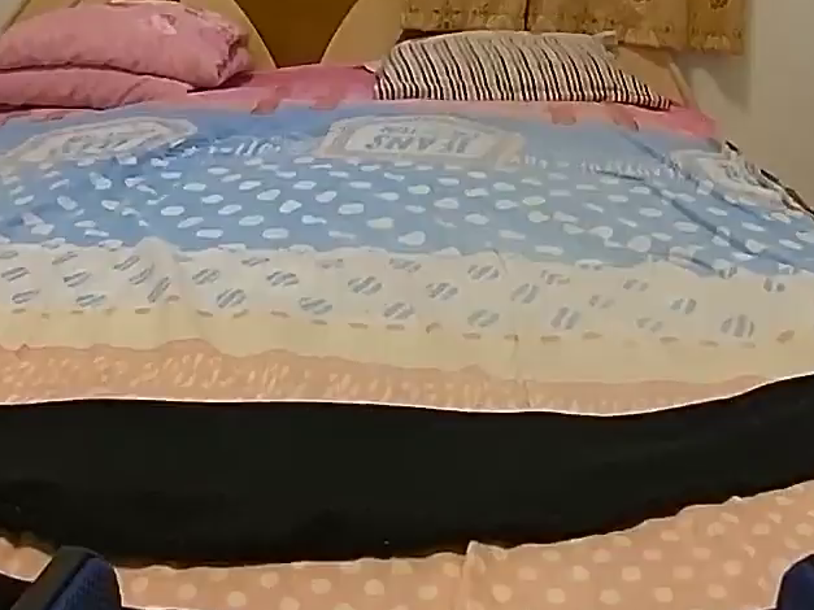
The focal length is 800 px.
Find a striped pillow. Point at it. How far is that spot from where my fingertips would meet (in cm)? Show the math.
Where the fingertips would meet: at (449, 546), depth ≈ 12.9 cm
Striped pillow: at (475, 61), depth ≈ 166.2 cm
Forward = object depth − fingertip depth = 166.2 − 12.9 = 153.3 cm
Right of the fingertips ≈ 6.9 cm
Down from the fingertips ≈ -60.9 cm
Distance = √(forward² + right² + down²) = √(153.3² + 6.9² + (-60.9)²) = 165.1 cm
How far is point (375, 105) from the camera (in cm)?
146.1
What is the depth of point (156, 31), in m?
1.534
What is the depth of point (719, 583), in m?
0.343
